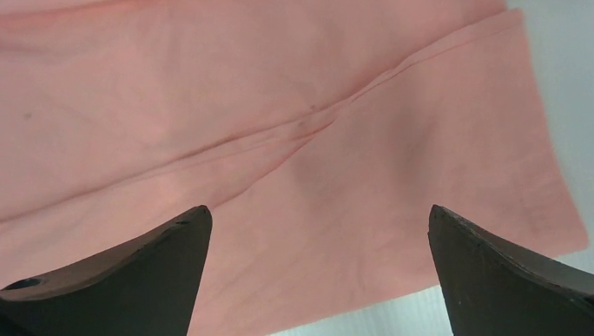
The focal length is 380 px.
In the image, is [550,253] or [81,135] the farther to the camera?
[81,135]

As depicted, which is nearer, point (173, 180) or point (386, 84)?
point (386, 84)

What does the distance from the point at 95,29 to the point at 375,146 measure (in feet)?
0.664

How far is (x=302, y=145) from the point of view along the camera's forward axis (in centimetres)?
23.5

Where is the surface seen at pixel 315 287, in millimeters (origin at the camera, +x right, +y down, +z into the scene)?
(12, 76, 235)

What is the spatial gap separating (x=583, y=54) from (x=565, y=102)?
0.029 metres

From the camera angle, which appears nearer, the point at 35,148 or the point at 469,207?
the point at 469,207

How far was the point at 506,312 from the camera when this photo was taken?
0.083m

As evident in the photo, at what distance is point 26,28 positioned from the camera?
10.66 inches

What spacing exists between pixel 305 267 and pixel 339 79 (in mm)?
119

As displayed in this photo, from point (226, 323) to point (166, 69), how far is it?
0.170 metres

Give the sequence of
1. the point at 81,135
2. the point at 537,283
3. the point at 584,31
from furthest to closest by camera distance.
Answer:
the point at 81,135, the point at 584,31, the point at 537,283

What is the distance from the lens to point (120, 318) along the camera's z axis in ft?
0.283

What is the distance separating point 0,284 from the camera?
277mm

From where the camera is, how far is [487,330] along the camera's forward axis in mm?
93

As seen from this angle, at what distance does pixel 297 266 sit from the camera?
23.7 centimetres

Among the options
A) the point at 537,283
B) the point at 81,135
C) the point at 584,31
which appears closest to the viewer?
the point at 537,283

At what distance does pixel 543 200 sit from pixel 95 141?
288mm

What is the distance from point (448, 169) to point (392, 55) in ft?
0.253

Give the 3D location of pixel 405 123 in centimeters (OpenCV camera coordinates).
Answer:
(6.6, -2.7, 22.3)

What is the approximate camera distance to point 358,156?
0.751 ft

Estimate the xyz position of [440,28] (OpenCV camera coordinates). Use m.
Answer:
(0.086, -0.084, 0.219)

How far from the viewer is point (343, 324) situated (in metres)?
0.232
